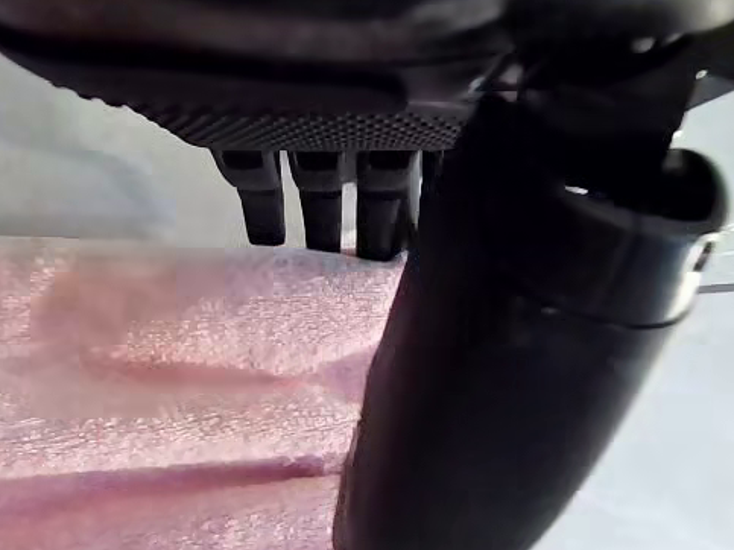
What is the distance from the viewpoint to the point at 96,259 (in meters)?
0.178

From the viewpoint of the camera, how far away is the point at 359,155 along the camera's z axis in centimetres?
12.6

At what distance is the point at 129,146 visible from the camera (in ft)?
0.732

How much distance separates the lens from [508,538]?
0.058m

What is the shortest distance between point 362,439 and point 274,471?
0.428ft

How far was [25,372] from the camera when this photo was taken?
0.164m

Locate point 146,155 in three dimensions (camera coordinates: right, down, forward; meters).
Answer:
(-0.103, -0.055, 0.224)

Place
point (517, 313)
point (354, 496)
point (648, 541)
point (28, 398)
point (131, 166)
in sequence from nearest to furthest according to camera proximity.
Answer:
point (517, 313) → point (354, 496) → point (28, 398) → point (131, 166) → point (648, 541)

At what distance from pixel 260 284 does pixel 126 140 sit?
4.05 inches

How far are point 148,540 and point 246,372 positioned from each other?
65 mm

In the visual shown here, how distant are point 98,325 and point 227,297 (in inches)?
1.79

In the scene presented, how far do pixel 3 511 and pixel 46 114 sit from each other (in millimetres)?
162

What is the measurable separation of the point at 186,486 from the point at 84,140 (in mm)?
159

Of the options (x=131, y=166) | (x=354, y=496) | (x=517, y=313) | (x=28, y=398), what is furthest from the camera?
(x=131, y=166)

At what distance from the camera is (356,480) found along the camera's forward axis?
0.067 metres

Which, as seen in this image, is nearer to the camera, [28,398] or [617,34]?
[617,34]

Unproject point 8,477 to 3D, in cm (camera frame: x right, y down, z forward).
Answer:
(-11.9, 6.8, 15.8)

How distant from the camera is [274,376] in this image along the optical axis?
18.3 centimetres

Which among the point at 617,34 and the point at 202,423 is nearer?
the point at 617,34

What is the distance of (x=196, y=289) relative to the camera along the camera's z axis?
18.3cm

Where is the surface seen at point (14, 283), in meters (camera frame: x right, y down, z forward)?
(-0.123, 0.003, 0.169)

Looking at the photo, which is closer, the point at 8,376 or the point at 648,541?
the point at 8,376

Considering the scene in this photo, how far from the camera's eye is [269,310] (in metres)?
0.184
